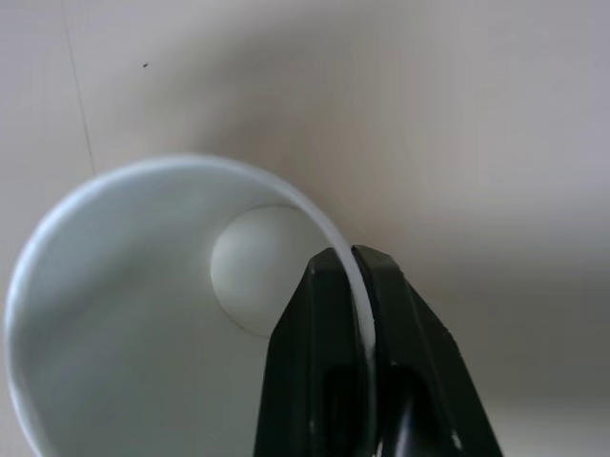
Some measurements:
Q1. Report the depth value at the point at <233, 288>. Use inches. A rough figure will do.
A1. About 5 inches

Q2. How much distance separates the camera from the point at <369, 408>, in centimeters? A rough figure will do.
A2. About 6 centimeters

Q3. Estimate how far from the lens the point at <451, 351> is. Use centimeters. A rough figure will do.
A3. About 6 centimeters

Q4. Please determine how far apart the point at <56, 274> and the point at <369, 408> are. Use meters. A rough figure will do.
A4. About 0.06 meters

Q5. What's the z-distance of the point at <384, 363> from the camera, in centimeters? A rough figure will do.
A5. About 6 centimeters

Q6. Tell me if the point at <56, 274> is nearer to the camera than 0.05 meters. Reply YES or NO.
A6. NO

